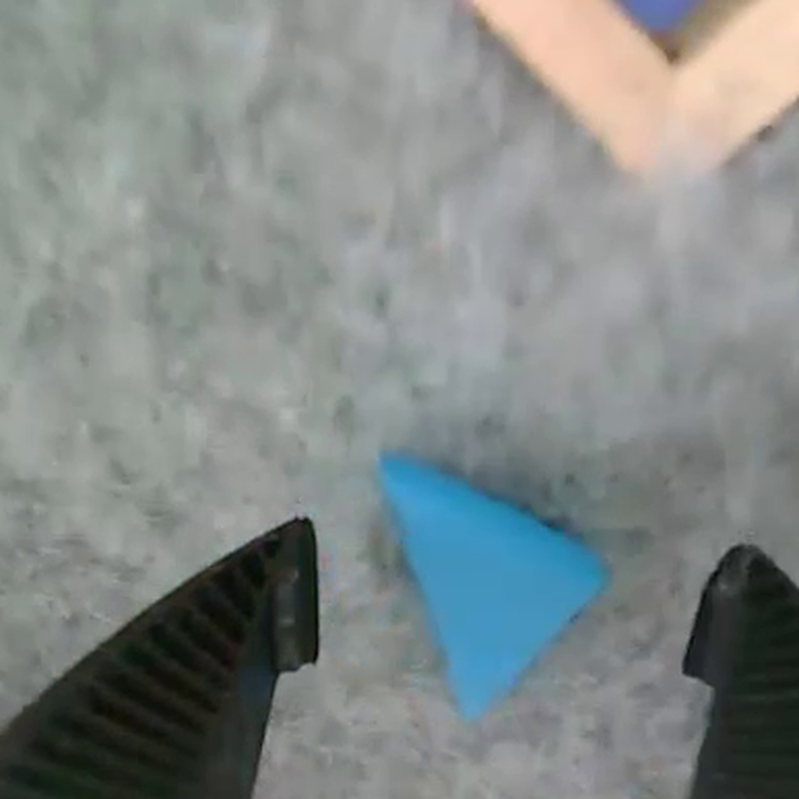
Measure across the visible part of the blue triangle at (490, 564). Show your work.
Real size ≈ 2.1 cm
Opposite edges: (421, 589), (569, 537)
Size in pixels = sqrt((569 - 421)^2 + (589 - 537)^2) = 157 px
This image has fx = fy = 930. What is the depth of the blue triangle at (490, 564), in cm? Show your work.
Depth = focal length * real size / size in pixels = 930 * 2.1 / 157 = 12.4 cm
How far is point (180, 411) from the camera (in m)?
0.13
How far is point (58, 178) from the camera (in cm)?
11.3
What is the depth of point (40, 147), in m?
0.11
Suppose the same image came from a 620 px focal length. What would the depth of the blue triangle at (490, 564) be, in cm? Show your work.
Depth = focal length * real size / size in pixels = 620 * 2.1 / 157 = 8.3 cm
